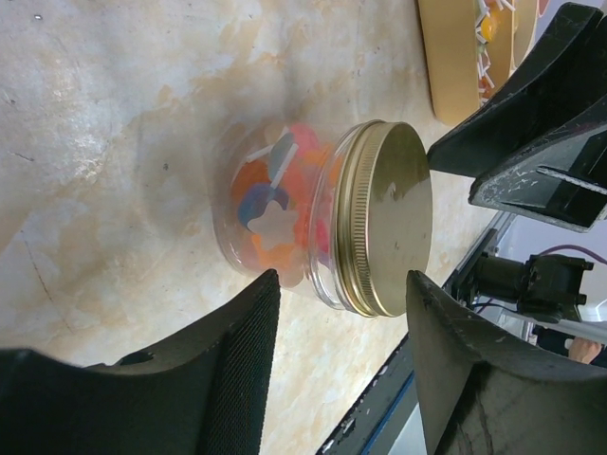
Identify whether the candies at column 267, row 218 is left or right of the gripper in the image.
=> Left.
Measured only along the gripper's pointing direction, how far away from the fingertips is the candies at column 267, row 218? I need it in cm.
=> About 2.9 centimeters.
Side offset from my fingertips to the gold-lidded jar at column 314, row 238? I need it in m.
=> Left by 0.011 meters.
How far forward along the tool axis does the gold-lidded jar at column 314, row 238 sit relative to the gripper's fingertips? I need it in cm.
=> About 1.4 centimeters.
